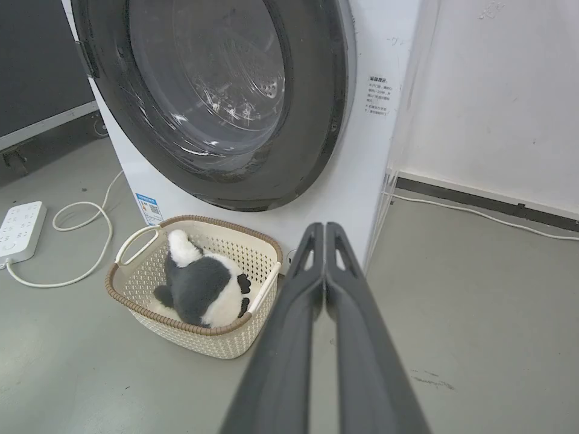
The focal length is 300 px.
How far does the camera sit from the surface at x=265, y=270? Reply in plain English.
The surface at x=265, y=270 is at a depth of 67.3cm.
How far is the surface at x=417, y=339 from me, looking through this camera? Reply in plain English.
Looking through the camera, the surface at x=417, y=339 is about 60.6cm away.
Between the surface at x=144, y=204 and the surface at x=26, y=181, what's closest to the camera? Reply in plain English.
Between the surface at x=26, y=181 and the surface at x=144, y=204, the nearer to the camera turns out to be the surface at x=144, y=204.
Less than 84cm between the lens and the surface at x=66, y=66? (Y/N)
N
